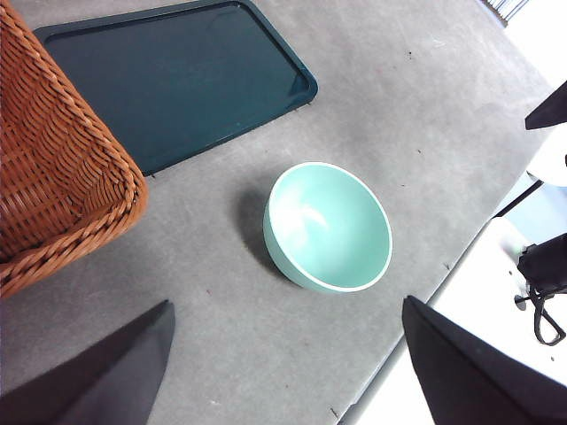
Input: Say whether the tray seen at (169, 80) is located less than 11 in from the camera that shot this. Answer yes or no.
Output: no
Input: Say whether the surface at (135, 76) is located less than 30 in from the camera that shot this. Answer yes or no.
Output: yes
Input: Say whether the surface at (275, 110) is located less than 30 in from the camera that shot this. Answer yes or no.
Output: yes
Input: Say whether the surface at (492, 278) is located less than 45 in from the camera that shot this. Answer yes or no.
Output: yes
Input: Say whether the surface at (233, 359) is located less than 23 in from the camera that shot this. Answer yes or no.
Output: yes
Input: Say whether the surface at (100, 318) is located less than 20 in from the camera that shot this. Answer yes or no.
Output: yes
